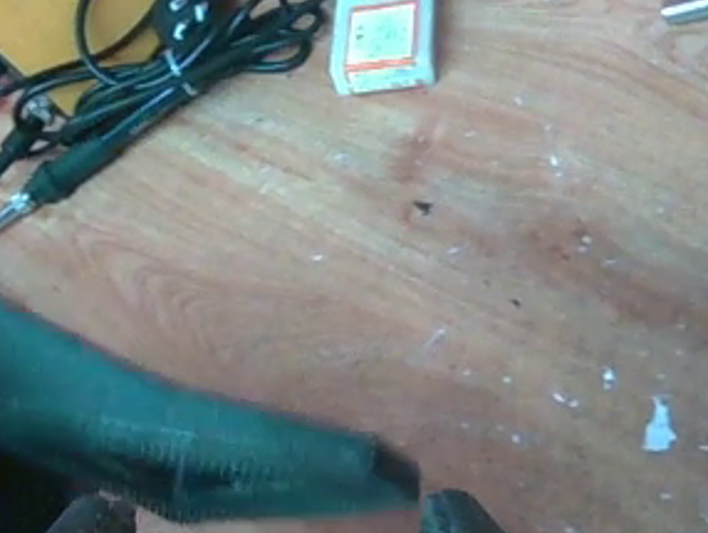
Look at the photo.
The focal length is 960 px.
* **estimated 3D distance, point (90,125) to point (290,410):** 21.9 cm.
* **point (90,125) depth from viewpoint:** 52.1 cm.
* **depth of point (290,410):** 39.8 cm.
